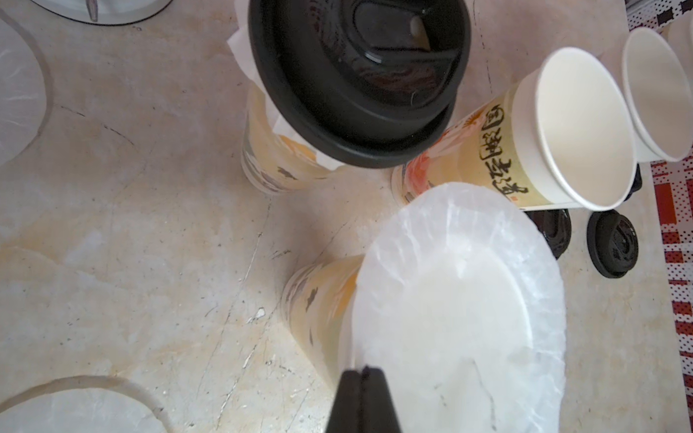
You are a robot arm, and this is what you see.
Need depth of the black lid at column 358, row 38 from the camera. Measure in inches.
4.2

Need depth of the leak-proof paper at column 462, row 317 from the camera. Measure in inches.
4.5

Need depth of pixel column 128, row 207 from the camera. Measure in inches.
9.3

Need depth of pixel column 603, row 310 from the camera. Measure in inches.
17.0

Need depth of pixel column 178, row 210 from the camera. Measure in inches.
9.8

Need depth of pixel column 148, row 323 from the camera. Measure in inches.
9.3

